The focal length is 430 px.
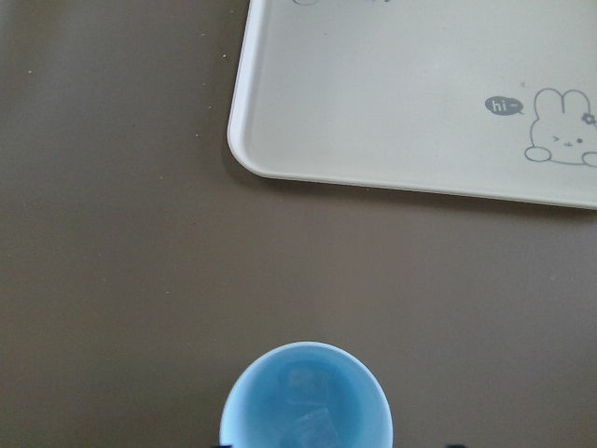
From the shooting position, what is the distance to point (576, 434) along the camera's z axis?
264 mm

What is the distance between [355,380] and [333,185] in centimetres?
14.0

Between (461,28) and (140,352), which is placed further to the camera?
(461,28)

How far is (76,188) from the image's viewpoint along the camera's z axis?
31.2 cm

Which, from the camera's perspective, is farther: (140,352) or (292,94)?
(292,94)

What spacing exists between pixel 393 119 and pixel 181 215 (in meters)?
0.171

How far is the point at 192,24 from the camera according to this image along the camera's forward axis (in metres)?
0.351

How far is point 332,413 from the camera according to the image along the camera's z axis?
26.1cm

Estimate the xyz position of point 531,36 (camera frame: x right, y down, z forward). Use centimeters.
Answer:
(18.5, -14.8, 34.3)

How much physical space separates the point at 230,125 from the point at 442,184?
6.22 inches

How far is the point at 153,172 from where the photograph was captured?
0.315 meters

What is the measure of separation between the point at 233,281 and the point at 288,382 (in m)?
0.075

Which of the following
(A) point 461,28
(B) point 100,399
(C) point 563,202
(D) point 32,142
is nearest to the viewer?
(B) point 100,399

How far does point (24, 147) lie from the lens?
0.321 metres

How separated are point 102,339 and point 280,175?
0.161 meters

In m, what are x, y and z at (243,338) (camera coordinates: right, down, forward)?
(-0.036, 0.076, 0.282)

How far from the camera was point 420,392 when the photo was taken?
271mm

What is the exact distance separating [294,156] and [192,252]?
0.329 ft

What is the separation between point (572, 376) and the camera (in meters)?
0.273

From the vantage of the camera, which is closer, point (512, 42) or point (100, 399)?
point (100, 399)

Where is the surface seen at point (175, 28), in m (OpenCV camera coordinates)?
(-0.101, -0.158, 0.350)

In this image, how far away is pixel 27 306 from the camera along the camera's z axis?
289mm

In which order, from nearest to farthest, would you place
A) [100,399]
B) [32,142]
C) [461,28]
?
[100,399] → [32,142] → [461,28]
